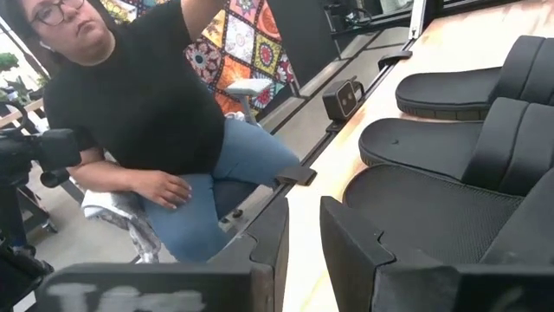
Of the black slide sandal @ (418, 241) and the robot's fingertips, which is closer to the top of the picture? the robot's fingertips
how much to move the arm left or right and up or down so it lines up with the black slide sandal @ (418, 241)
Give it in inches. 3.7 to the right, then 2.9 down
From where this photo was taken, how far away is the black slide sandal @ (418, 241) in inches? 8.0
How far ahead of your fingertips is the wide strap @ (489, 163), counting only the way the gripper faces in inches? 4.1
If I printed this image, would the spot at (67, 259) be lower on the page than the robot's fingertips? yes
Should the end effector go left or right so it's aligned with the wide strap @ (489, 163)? right
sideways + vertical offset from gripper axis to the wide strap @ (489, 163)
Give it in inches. 6.1 to the right, then 1.0 down
